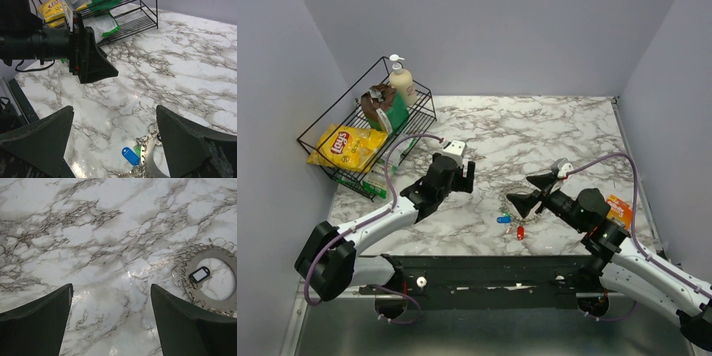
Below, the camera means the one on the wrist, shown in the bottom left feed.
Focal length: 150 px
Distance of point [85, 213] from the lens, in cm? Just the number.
30.5

